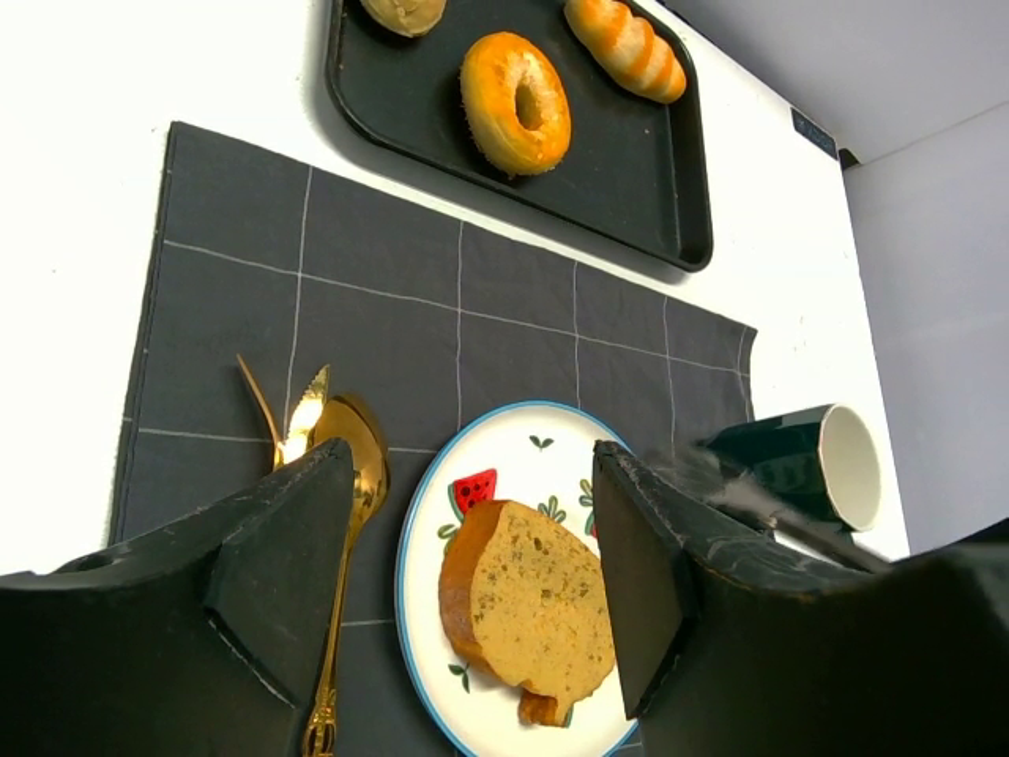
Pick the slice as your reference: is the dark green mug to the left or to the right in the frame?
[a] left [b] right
b

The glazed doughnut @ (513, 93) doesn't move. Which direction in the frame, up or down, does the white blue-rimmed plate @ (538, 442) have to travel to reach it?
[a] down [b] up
b

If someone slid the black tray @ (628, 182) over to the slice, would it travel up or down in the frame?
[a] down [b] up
a

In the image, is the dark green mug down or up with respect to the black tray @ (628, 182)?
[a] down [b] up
a

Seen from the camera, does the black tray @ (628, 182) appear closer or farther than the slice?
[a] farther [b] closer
a

